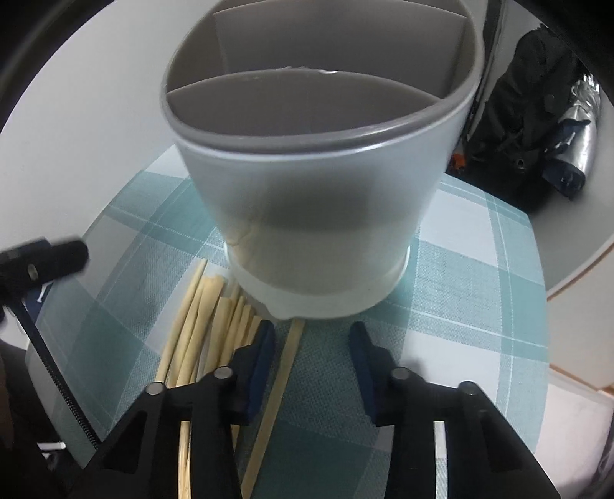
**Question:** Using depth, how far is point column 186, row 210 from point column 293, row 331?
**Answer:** ~13.6 centimetres

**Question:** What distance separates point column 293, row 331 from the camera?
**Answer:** ~12.7 centimetres

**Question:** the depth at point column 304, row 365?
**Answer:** ~11.7 centimetres

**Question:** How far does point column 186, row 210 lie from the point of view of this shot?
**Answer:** ~17.5 centimetres

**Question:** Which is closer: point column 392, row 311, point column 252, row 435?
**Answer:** Point column 252, row 435

